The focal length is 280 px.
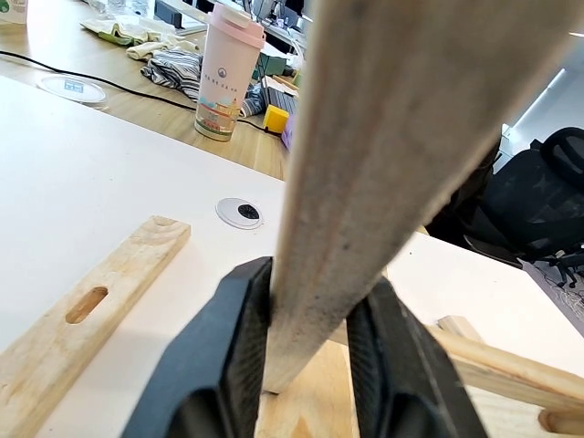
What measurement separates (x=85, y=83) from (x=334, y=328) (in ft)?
1.59

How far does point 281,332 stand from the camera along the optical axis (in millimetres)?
88

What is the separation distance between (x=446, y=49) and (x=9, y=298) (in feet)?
0.74

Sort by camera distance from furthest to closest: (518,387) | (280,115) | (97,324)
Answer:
(280,115) → (97,324) → (518,387)

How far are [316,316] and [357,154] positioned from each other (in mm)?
49

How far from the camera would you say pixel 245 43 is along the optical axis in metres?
0.40

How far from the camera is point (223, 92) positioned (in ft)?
1.43

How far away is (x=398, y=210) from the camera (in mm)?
46

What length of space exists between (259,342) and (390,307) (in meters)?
0.04

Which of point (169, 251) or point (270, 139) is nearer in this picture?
point (169, 251)

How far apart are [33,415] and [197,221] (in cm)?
17.2

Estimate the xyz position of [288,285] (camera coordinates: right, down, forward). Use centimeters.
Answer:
(-0.3, 1.1, 6.7)

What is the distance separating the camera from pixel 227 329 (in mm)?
60

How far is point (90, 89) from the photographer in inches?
14.43

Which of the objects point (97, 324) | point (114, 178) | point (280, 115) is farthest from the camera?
point (280, 115)

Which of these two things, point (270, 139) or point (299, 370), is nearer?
point (299, 370)

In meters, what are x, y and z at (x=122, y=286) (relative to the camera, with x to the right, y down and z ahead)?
(-0.114, 0.030, 0.178)

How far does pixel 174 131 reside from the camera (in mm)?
408

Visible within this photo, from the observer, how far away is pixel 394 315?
0.07 m

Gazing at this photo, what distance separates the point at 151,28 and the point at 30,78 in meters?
0.41

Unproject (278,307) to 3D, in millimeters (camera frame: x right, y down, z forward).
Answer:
(-6, 19, 76)

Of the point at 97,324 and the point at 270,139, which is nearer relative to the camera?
the point at 97,324

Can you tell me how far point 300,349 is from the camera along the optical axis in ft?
0.32
